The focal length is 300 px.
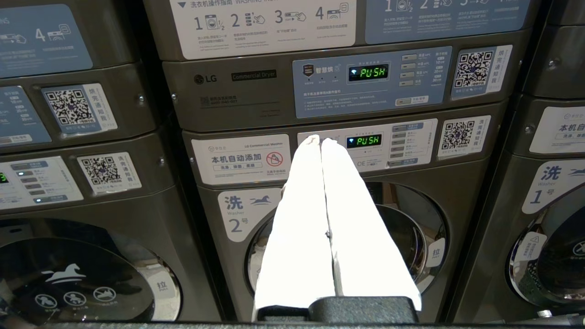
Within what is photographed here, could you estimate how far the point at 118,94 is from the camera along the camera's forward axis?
52.9cm

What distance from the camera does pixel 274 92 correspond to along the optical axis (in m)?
0.530

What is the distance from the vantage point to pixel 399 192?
2.241 ft

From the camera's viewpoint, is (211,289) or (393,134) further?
(211,289)

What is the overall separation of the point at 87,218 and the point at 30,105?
254 millimetres

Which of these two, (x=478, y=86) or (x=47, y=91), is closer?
(x=47, y=91)

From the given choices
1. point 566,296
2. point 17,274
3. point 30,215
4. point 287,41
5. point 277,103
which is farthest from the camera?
point 566,296

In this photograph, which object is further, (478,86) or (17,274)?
(17,274)

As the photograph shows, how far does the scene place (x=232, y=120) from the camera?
55.4cm

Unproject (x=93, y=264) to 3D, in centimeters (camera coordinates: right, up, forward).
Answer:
(-49.4, -24.1, 73.5)

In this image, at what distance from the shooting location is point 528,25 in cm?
52.4

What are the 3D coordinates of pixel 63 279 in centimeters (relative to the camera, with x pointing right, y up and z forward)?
(-57.9, -28.3, 75.0)

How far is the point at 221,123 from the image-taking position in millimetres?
557

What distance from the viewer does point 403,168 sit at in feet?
2.095

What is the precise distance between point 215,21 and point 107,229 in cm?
51.4

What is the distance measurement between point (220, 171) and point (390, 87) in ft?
1.207

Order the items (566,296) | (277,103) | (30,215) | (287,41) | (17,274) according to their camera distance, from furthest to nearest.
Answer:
1. (566,296)
2. (17,274)
3. (30,215)
4. (277,103)
5. (287,41)

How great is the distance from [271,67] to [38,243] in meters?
0.675

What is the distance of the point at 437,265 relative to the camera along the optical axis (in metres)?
0.826

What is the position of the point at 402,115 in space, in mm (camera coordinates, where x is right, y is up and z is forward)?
(213, 101, 576)

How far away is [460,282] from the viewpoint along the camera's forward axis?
0.921m

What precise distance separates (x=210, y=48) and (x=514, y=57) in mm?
549

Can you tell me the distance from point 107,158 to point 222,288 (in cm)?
50.6
